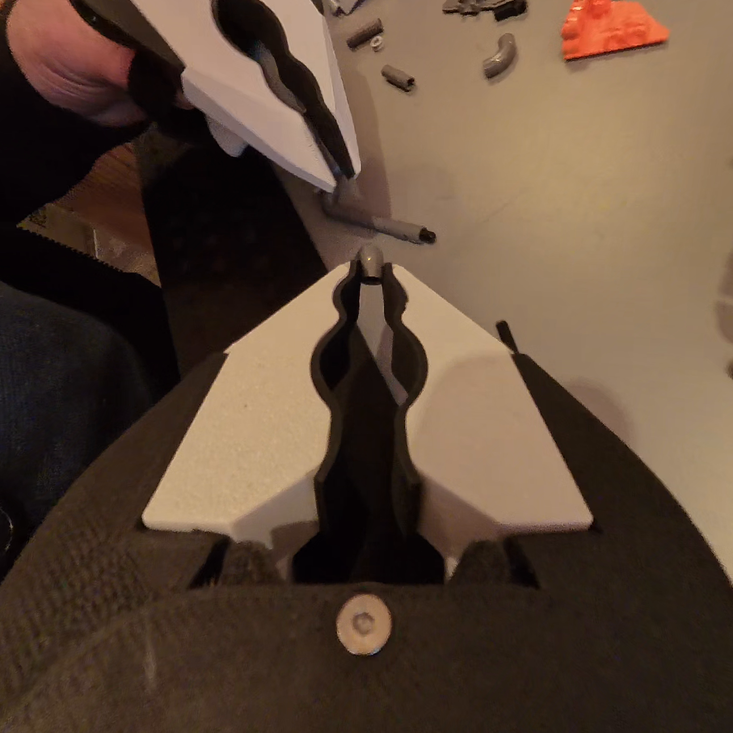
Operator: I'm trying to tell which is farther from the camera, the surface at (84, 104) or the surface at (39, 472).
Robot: the surface at (84, 104)
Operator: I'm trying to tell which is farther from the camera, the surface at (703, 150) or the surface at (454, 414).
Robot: the surface at (703, 150)
